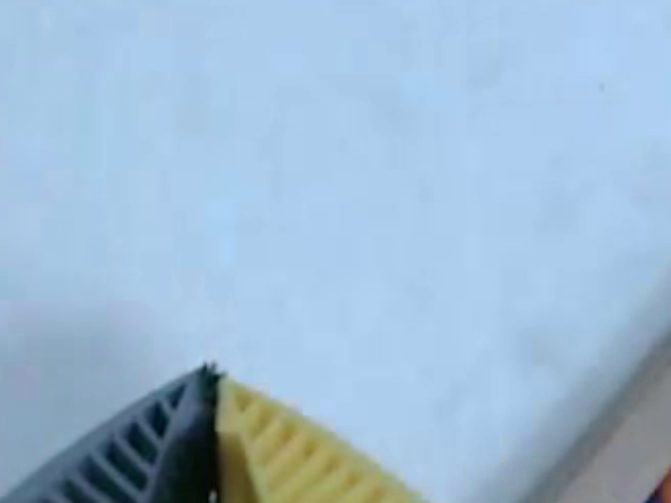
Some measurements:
- Give me the range from the camera to the surface at (152, 78). Answer in a sentence.
- Relative to the camera, the surface at (152, 78) sits at a depth of 15.5 centimetres.
- Measure how far the surface at (113, 9) and the surface at (316, 438) are from each other. Answer in a sentence.
- distance from the surface at (113, 9) to the surface at (316, 438) is roughly 8.5 centimetres
- Which one is closer to the lens, the surface at (316, 438) or the surface at (68, 360), in this image? Answer in a sentence.
- Of the two, the surface at (316, 438) and the surface at (68, 360), the one nearest the camera is the surface at (316, 438).
- Let me know the depth of the surface at (113, 9). Answer in a sentence.
- The depth at the surface at (113, 9) is 15.7 centimetres.
- From the surface at (115, 180), how far is the surface at (152, 78)? Answer in a sentence.
- As the crow flies, the surface at (115, 180) to the surface at (152, 78) is 1.9 centimetres.
